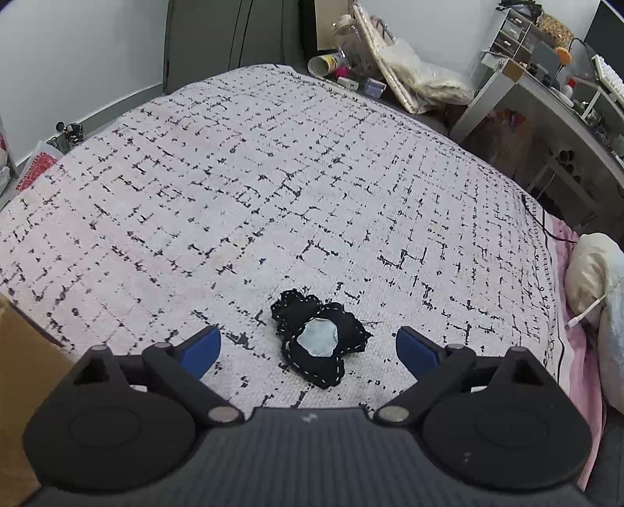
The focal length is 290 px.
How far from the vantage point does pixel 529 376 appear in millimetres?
68

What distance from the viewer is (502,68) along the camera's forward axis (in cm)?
36.5

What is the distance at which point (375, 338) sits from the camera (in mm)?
206

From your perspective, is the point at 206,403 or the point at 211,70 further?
the point at 211,70

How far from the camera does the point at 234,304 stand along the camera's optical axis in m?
0.203

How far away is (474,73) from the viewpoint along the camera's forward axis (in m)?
0.657

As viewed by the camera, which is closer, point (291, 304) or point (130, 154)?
point (291, 304)

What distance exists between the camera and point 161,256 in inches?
8.38

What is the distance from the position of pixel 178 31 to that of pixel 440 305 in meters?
1.549

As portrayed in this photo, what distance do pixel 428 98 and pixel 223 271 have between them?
0.691 m

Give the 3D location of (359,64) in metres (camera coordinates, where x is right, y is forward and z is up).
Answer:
(0.135, 0.636, 0.521)

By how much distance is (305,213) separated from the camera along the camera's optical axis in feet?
0.880

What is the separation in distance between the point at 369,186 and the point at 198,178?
0.611 ft

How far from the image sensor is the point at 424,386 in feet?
0.231

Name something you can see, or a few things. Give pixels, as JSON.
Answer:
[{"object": "cardboard box", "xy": [20, 351]}]

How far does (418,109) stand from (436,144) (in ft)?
0.819

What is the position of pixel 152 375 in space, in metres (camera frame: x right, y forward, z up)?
(-0.049, 0.077, -0.036)

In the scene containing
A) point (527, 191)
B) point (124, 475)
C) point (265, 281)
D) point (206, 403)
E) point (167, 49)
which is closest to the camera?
point (124, 475)
